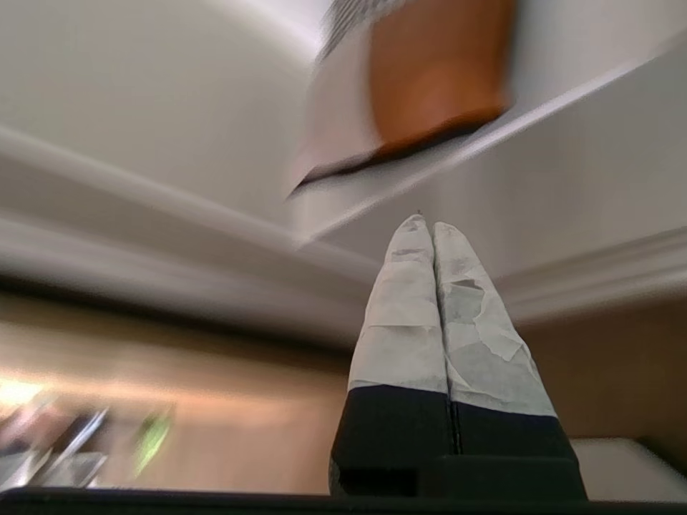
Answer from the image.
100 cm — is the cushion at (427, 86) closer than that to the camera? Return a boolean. true
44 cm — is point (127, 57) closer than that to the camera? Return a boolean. false
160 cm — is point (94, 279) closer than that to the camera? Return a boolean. true
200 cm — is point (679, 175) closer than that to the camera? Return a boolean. true
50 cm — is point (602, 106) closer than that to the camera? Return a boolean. false
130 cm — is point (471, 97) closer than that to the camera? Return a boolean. true
